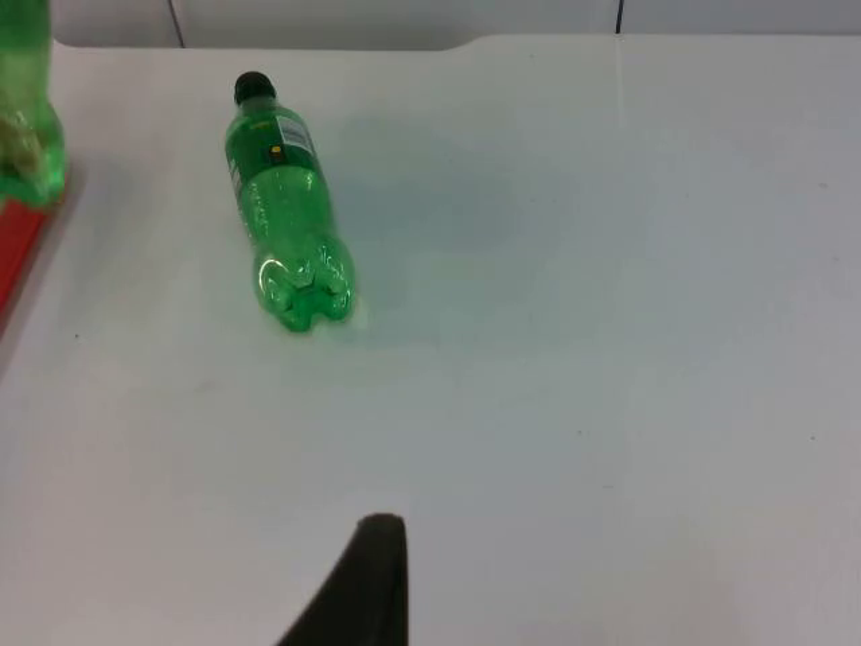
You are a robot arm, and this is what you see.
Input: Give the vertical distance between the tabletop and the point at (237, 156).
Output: 58 millimetres.
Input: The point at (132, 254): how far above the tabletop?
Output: 0 millimetres.
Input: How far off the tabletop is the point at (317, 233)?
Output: 53 millimetres.
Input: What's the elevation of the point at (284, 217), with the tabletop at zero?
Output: 59 millimetres.
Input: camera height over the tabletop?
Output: 390 millimetres.
